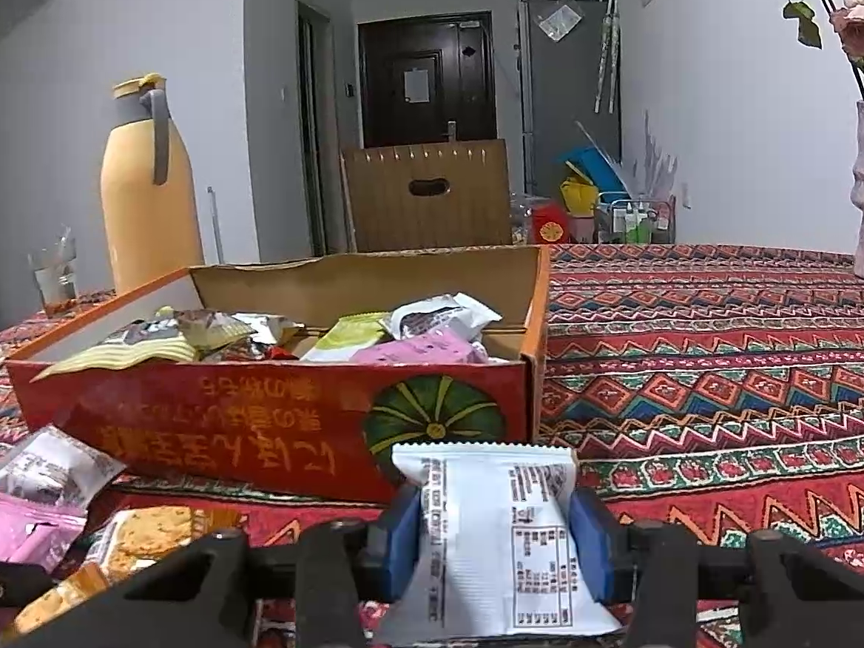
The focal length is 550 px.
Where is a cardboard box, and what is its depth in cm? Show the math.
Position in the image: (436, 194)
Opposite edges: (346, 200), (508, 192)
Size in pixels = √((508 - 346)² + (200 - 192)²) = 162 px
Physical size ≈ 38.0 cm
Distance = focal length × physical size / size in pixels = 550 × 38.0 / 162 = 129.0 cm
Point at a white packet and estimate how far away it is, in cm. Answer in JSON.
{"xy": [497, 564], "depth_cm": 11.6}
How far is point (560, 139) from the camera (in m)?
2.882
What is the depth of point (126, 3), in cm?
206.6
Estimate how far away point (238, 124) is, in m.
2.434
